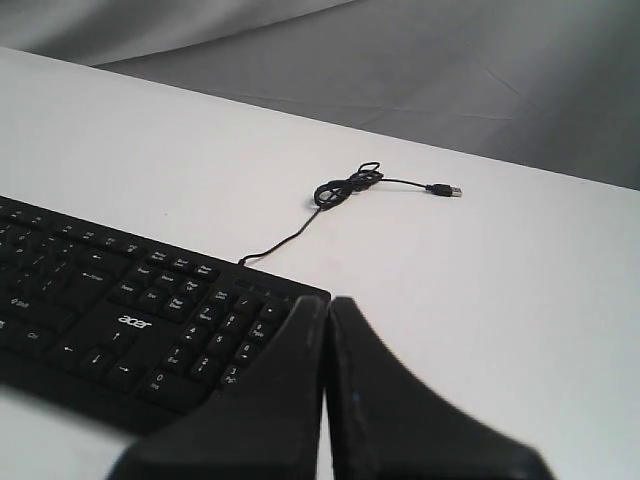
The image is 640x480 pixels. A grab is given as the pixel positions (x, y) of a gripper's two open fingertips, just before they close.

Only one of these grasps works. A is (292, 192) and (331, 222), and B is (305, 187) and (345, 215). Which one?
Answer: B

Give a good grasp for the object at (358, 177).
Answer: [[340, 171], [387, 194]]

